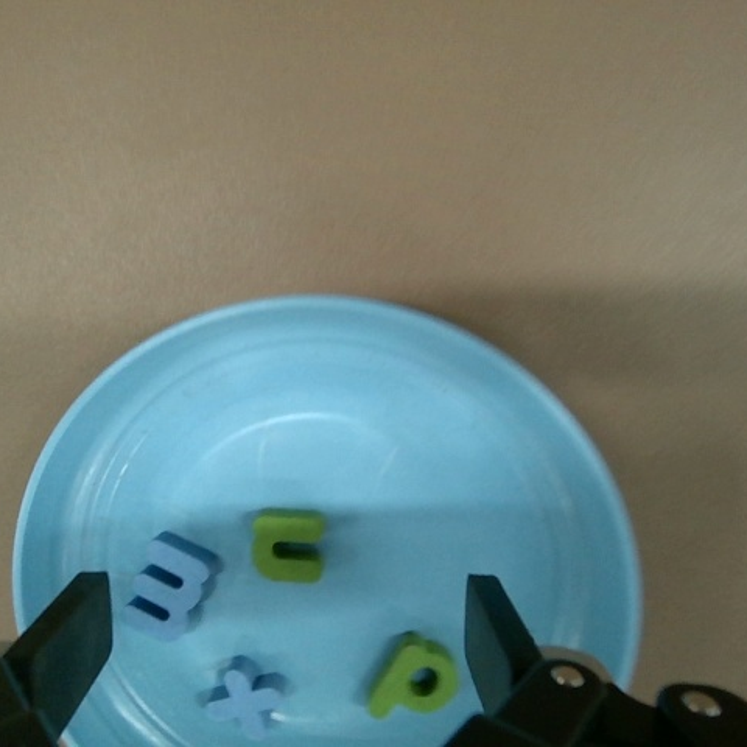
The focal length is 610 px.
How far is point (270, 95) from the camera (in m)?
0.195
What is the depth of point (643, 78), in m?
0.186
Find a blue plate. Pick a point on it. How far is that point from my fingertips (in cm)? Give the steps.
Where the fingertips would meet: at (287, 608), depth ≈ 16.4 cm
Blue plate: at (336, 391), depth ≈ 20.2 cm
Ahead = object depth − fingertip depth = 20.2 − 16.4 = 3.8 cm
Right of the fingertips ≈ 1.4 cm
Down from the fingertips ≈ -5.9 cm
Total distance = √(ahead² + right² + down²) = √(3.8² + 1.4² + (-5.9)²) = 7.2 cm
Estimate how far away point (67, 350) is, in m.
0.213
